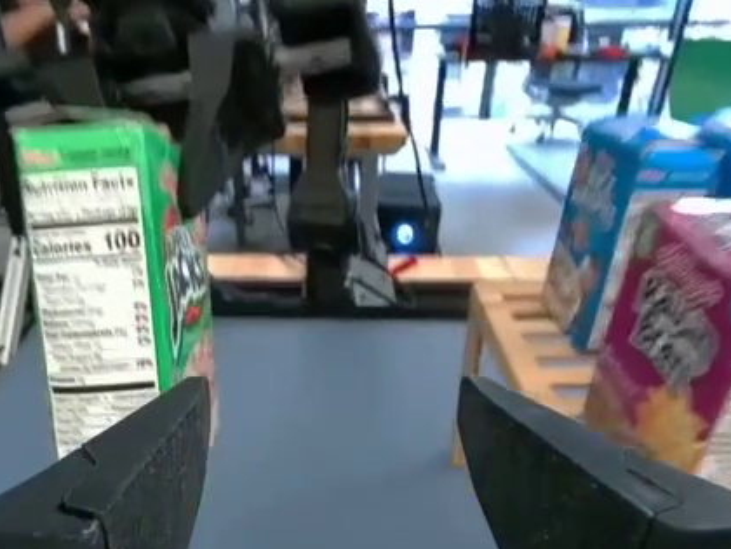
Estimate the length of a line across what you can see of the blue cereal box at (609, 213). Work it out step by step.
Physical size ≈ 12.7 cm
Endpoints: (545, 303), (675, 122)
Size in the image = √((675 - 545)² + (303 - 122)²) = 223 px
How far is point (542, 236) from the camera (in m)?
2.960
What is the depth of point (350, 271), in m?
0.722
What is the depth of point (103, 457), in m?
0.072
